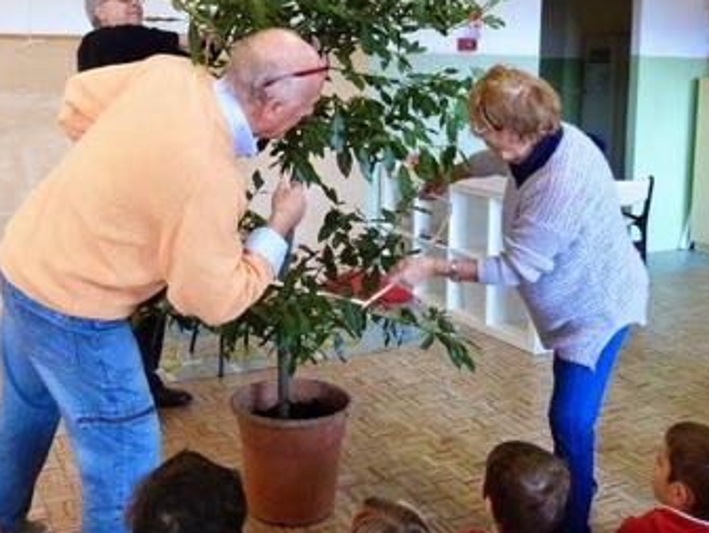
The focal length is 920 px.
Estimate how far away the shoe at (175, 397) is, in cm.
325.8
